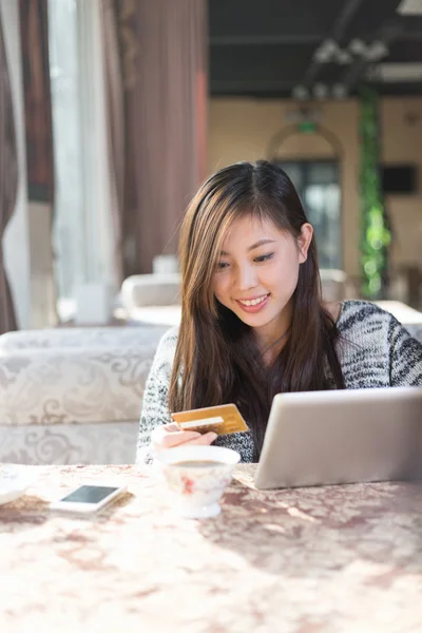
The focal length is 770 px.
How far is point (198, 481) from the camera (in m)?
1.025
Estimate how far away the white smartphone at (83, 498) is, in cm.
108.2
